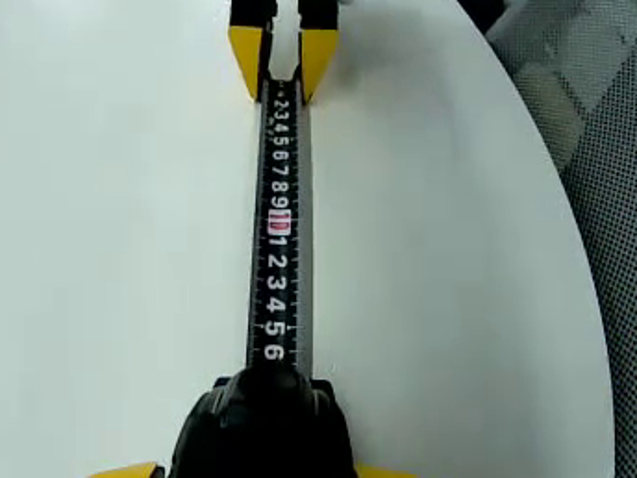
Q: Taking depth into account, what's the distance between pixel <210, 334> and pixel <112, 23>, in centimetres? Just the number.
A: 33.1
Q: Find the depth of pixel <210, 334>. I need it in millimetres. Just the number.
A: 170
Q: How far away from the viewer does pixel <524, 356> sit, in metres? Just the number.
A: 0.174
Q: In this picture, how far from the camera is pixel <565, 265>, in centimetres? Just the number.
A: 19.9
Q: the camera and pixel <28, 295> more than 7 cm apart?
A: Yes.
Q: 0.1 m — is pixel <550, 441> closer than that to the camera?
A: No.
